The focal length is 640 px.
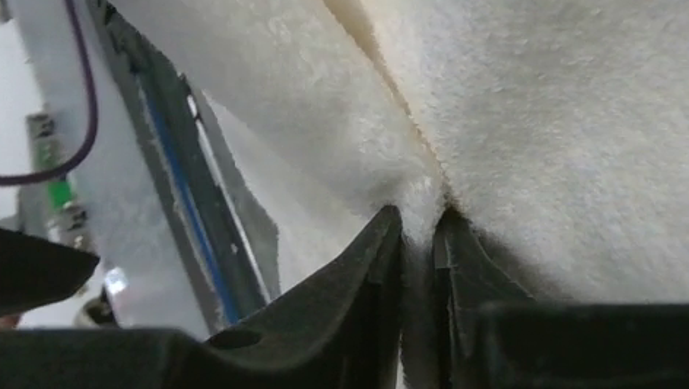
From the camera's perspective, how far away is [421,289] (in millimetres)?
132

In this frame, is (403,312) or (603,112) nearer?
(603,112)

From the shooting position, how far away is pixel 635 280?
0.097 meters

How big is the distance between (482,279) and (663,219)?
28 mm

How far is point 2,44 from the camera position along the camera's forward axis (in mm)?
2673

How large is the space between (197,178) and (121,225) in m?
0.252

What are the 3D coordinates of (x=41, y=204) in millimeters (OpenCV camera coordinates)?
(-405, 11, 935)

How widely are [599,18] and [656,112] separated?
0.016 meters

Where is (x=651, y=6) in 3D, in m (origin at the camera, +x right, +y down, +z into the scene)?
(0.040, -0.025, 0.076)

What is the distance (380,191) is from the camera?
0.464 ft

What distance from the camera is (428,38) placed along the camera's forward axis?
114mm

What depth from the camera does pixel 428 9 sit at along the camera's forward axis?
11.0 centimetres

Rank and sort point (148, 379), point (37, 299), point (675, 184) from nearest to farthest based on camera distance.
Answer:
point (148, 379)
point (675, 184)
point (37, 299)

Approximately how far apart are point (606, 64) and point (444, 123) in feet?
0.132

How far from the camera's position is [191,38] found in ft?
0.471

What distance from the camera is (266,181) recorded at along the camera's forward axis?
0.595 feet

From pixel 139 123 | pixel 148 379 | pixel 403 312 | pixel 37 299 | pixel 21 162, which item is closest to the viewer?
pixel 148 379

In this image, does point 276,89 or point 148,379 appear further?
point 276,89

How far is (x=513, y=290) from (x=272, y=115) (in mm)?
75

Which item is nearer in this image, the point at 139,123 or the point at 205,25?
the point at 205,25

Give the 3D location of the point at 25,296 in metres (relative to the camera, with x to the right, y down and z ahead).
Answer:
(-0.067, 0.021, 0.150)

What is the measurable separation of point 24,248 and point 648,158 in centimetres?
14.0

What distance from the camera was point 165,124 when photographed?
1.237 feet
